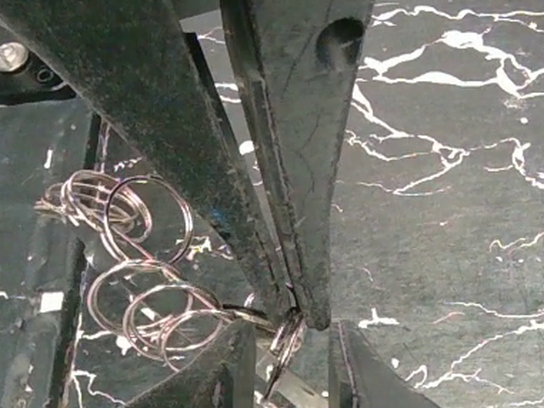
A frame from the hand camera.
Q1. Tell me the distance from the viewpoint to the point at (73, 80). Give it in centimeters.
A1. around 8.7cm

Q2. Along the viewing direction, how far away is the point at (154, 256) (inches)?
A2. around 11.3in

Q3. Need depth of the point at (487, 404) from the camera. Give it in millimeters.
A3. around 235mm

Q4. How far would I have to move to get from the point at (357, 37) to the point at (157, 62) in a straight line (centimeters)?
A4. around 3.0cm

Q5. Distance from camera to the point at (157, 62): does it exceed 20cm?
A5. no

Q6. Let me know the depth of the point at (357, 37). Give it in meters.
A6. around 0.095m

